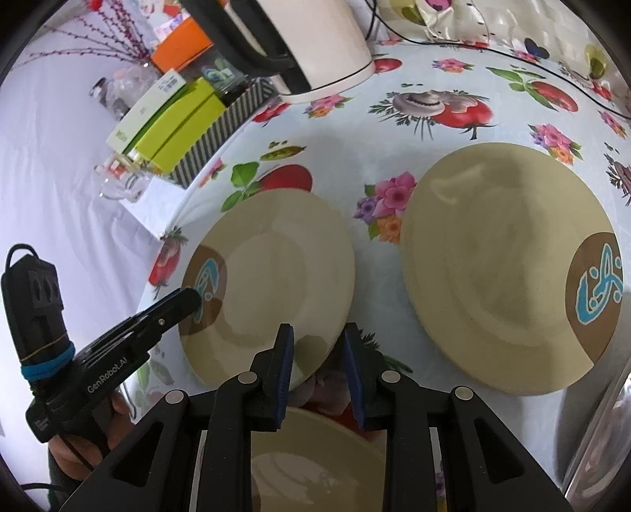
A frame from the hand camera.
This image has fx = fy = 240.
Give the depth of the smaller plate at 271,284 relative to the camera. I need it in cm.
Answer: Looks like 15.9 cm.
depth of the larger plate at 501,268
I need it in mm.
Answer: I'd say 101 mm.
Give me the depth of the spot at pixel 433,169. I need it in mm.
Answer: Approximately 126 mm.
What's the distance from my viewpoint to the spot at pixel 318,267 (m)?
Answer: About 0.141 m.
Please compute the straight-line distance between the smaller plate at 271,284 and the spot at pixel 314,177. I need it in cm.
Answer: ~9.6 cm
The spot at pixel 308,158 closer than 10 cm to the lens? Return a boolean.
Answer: False
